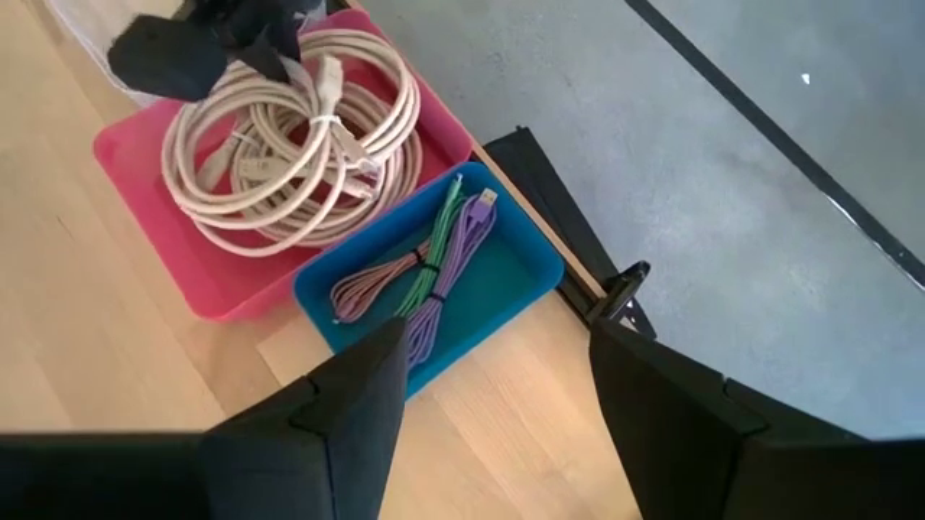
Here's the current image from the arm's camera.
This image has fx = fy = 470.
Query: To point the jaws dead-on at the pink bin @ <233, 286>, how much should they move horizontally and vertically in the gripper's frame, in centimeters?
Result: It's 21.1 centimeters to the left and 11.1 centimeters down.
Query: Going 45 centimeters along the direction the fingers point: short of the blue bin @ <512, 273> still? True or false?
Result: false
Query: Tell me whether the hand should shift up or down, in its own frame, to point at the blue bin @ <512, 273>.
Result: You'd move down.
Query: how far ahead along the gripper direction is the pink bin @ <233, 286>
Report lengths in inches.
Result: Something like 11.0 inches.
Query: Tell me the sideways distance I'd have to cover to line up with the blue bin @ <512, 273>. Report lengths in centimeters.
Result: I'd say 3.6 centimeters to the right.
